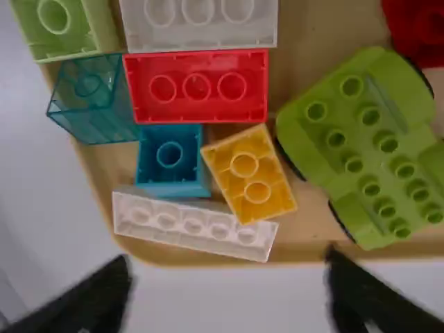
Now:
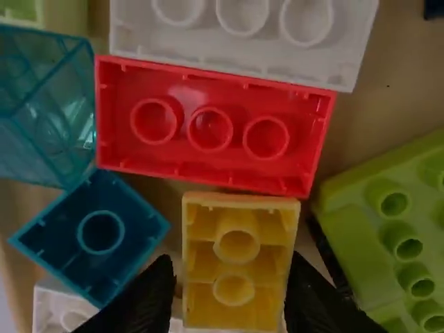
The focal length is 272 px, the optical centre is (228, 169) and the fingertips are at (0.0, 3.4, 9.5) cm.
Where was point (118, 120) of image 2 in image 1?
[142, 92]
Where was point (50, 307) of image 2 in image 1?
[121, 209]
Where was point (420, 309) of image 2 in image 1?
[360, 182]
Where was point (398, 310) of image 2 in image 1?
[345, 185]
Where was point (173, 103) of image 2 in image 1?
[171, 75]
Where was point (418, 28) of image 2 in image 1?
out of view
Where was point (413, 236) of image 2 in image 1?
[335, 130]
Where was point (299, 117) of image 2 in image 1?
[250, 69]
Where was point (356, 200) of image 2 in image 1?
[294, 115]
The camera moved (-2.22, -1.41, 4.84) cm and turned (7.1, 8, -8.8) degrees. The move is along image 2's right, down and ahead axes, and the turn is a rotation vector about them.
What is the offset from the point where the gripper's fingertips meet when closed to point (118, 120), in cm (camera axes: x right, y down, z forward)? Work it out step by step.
Match in image 1: (142, 92)
Lens distortion: small
Corrected for the turn = (142, 92) rotated by (-7.1, -8, 8.8) degrees = (112, 109)
Parallax in y = 109 - 120 = -11 px
Pixels from centre = 109 - 169 = -60 px
Depth = (focal length * move down - pixels from centre * move ahead) / parallax = (272 * (-1.41) - (-60) * 4.84) / (-11) = (-383.52 - (-290.4)) / (-11) = -93.12 / (-11) = 8.5 cm
Right of the camera = (x - centre x) * depth / focal length = (118 - 228) * 8.5 / 272 = -3.4 cm
Down from the camera = (y - centre y) * depth / focal length = (120 - 169) * 8.5 / 272 = -1.5 cm
Offset = (right, down, depth) - fingertips = (-3.4, -1.5, 8.5) - (0.0, 3.4, 9.5) = (-3.4, -4.9, -1.0) cm
Between the fingers? no
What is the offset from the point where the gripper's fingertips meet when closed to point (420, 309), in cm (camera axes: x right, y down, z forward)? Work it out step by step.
Match in image 1: (360, 182)
Lens distortion: small
Corrected for the turn = (360, 182) rotated by (-7.1, -8, 8.8) degrees = (312, 231)
Parallax in x = 312 - 420 = -108 px
Pixels from centre = 312 - 228 = 84 px
Depth = (focal length * move right - pixels from centre * move ahead) / parallax = (272 * (-2.22) - 84 * 4.84) / (-108) = (-603.84 - 406.56) / (-108) = -1010.4 / (-108) = 9.4 cm
Right of the camera = (x - centre x) * depth / focal length = (420 - 228) * 9.4 / 272 = 6.6 cm
Down from the camera = (y - centre y) * depth / focal length = (309 - 169) * 9.4 / 272 = 4.8 cm
Offset = (right, down, depth) - fingertips = (6.6, 4.8, 9.4) - (0.0, 3.4, 9.5) = (6.6, 1.4, -0.1) cm
Between the fingers? no
